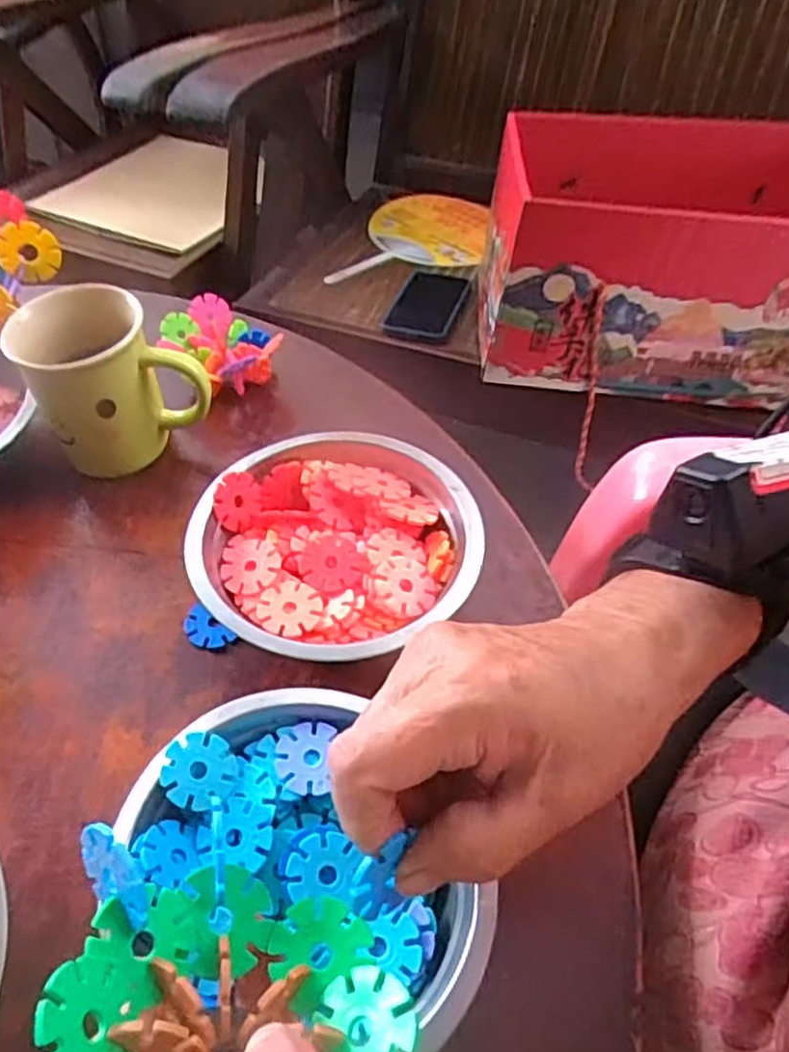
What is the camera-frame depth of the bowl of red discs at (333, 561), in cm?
38.0
